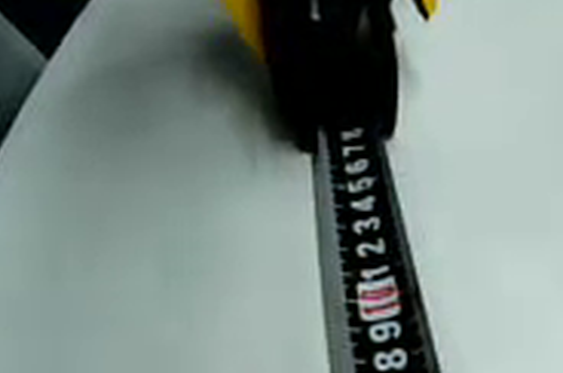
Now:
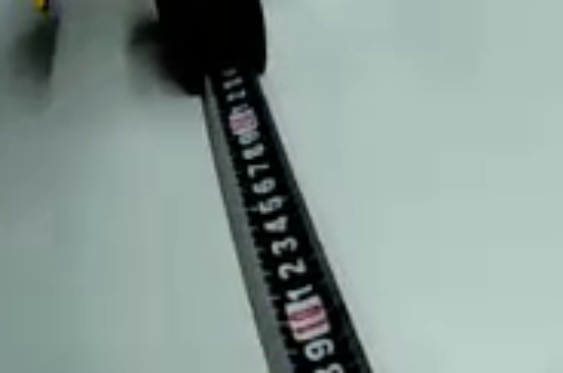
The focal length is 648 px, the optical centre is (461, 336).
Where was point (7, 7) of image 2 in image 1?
[115, 12]
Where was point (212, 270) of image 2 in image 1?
[296, 371]
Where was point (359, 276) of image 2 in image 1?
out of view
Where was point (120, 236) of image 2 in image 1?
[191, 304]
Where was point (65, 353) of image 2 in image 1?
out of view
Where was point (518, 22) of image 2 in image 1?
out of view
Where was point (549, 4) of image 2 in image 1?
out of view
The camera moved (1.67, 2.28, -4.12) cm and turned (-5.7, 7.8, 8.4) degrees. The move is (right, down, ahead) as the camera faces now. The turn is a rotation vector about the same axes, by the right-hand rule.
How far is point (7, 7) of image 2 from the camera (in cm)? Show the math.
In image 1: (115, 12)
Lens distortion: too large to triangulate
Depth: about 30.8 cm
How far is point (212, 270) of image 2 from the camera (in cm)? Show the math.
In image 1: (296, 371)
Lens distortion: too large to triangulate
Depth: about 20.3 cm
